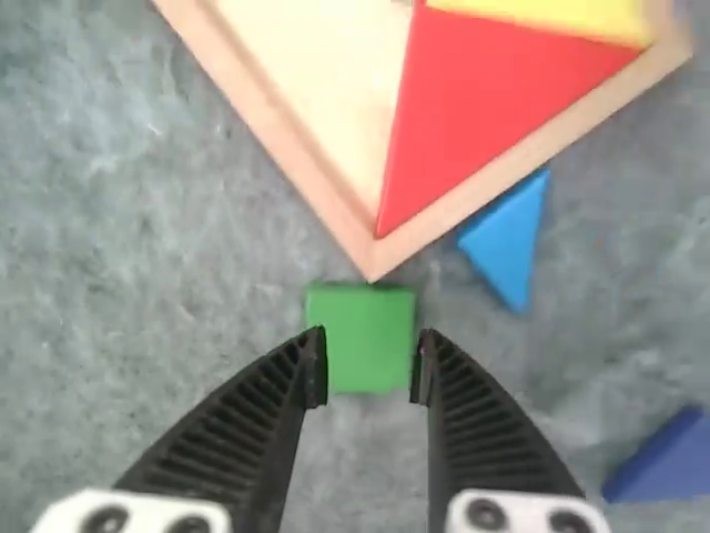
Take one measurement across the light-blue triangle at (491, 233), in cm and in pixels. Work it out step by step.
Real size ≈ 2.5 cm
Edge pixels: (459, 228), (535, 241)
Size in pixels = sqrt((535 - 459)^2 + (241 - 228)^2) = 77 px
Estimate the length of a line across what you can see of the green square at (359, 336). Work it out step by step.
Real size ≈ 3.7 cm
Edge pixels: (359, 284), (359, 392)
Size in pixels = 392 - 284 = 108 px
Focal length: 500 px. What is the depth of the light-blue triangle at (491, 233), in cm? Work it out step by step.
Depth = focal length * real size / size in pixels = 500 * 2.5 / 77 = 16.2 cm
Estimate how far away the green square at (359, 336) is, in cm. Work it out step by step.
Depth = focal length * real size / size in pixels = 500 * 3.7 / 108 = 17.1 cm
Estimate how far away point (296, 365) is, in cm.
11.2
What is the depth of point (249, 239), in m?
0.165
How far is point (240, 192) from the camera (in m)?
0.161
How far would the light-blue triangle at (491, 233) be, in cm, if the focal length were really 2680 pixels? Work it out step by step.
Depth = focal length * real size / size in pixels = 2680 * 2.5 / 77 = 87.0 cm
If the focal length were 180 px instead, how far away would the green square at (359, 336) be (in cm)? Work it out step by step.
Depth = focal length * real size / size in pixels = 180 * 3.7 / 108 = 6.2 cm
